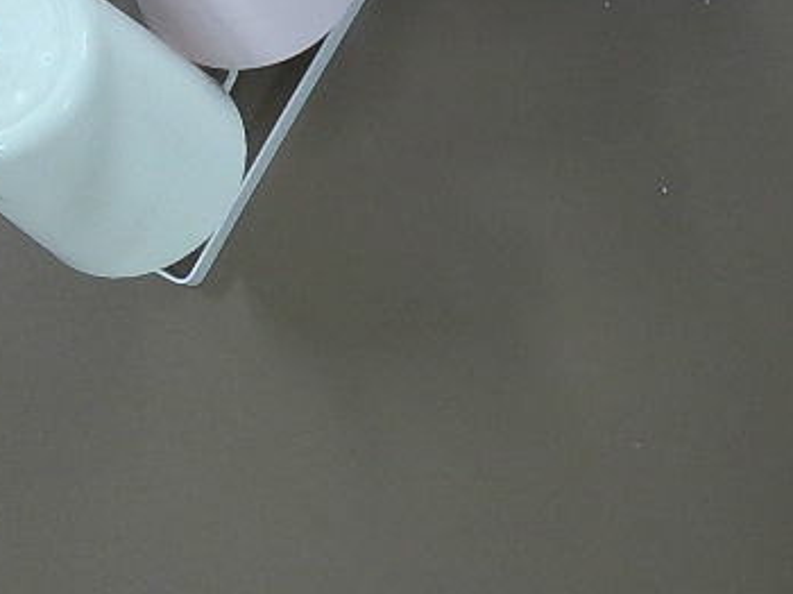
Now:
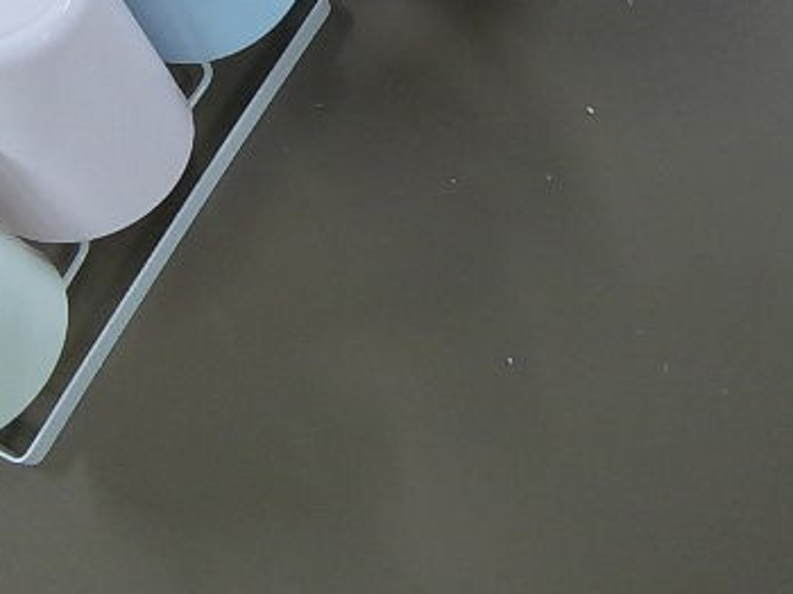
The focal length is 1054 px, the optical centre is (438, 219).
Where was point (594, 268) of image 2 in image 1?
[752, 97]
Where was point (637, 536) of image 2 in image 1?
[789, 362]
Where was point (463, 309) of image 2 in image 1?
[616, 137]
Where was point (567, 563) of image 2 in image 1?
[718, 387]
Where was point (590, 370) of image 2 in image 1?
[745, 200]
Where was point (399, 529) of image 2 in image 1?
[553, 351]
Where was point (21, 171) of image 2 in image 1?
out of view
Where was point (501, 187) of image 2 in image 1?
[657, 11]
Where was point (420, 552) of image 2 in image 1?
[573, 373]
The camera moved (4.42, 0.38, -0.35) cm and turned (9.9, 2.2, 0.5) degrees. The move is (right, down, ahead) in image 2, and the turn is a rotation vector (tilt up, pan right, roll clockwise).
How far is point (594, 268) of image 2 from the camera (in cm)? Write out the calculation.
Same point in image 1: (752, 97)
Lens distortion: small
With the camera's turn undone = (752, 97) rotated by (-9.9, -2.2, -0.5) degrees = (707, 278)
Shift in x = 707 - 594 = 113 px
Pixels from centre = 707 - 438 = 269 px
Depth = (focal length * move right - pixels from centre * move ahead) / shift = (1054 * 4.42 - 269 * (-0.35)) / 113 = (4658.68 - (-94.15)) / 113 = 4752.83 / 113 = 42.1 cm
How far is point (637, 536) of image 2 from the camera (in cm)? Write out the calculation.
Same point in image 1: (789, 362)
Lens distortion: small
With the camera's turn undone = (789, 362) rotated by (-9.9, -2.2, -0.5) degrees = (759, 548)
Shift in x = 759 - 637 = 122 px
Pixels from centre = 759 - 438 = 321 px
Depth = (focal length * move right - pixels from centre * move ahead) / shift = (1054 * 4.42 - 321 * (-0.35)) / 122 = (4658.68 - (-112.35)) / 122 = 4771.03 / 122 = 39.1 cm
